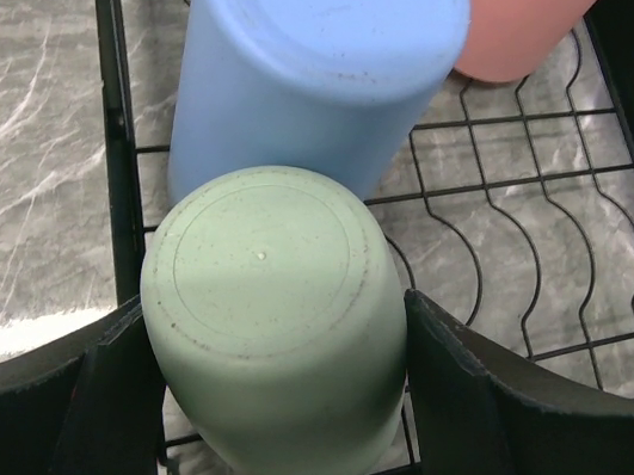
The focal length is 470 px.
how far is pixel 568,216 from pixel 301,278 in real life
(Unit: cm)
23.9cm.
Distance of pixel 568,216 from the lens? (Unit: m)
0.282m.
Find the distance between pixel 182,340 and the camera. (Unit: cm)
9.7cm.
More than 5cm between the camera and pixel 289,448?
Yes.
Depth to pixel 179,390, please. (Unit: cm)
10.5cm.
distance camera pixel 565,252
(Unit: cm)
27.5cm.
